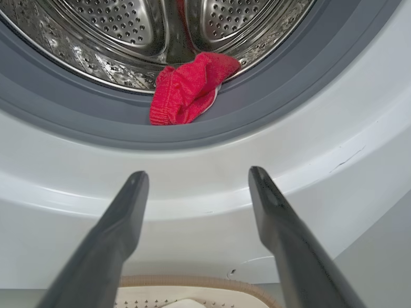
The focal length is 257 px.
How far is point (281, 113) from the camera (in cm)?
19.8
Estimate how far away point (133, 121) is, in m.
0.199
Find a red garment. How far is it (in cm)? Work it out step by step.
Location: (188, 87)
Opposite edges: (157, 124), (213, 52)
Size in pixels = sqrt((213 - 157)^2 + (124 - 52)^2) = 91 px
Physical size ≈ 7.9 cm
Depth = focal length * physical size / size in pixels = 257 * 7.9 / 91 = 22.3 cm
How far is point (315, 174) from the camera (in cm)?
23.1
